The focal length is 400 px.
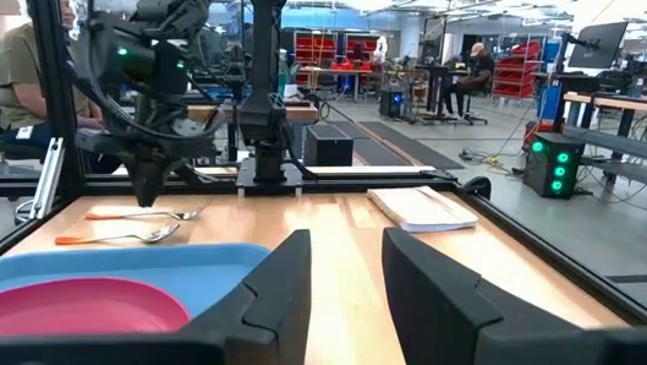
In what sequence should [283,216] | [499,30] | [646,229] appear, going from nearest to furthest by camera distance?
[283,216]
[646,229]
[499,30]

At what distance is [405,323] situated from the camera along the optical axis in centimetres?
8.7

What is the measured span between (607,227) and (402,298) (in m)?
3.25

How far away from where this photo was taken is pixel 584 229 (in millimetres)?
2651

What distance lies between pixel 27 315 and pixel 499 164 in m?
4.04

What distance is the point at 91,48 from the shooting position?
410 millimetres

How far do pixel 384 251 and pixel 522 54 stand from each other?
574.9cm

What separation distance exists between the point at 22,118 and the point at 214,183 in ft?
5.88

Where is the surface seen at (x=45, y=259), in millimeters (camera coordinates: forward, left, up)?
(453, 327, -90)

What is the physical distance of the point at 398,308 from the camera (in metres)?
0.09

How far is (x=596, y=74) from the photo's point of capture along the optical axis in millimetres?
3396

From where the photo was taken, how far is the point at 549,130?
12.330 feet

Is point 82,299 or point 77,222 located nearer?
point 82,299

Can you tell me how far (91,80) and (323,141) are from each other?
201.9cm

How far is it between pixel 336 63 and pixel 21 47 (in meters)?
3.98

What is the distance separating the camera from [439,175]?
2.792 feet

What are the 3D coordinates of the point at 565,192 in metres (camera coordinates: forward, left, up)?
(3.284, -1.997, -0.086)

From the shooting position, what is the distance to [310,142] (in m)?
2.52

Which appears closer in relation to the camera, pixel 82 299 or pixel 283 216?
pixel 82 299

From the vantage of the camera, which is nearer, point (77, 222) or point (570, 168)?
point (77, 222)

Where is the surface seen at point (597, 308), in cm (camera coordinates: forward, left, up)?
(44.4, -30.5, -14.0)

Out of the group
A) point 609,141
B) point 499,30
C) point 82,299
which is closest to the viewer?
point 82,299

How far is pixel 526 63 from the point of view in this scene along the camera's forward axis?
4.98 meters
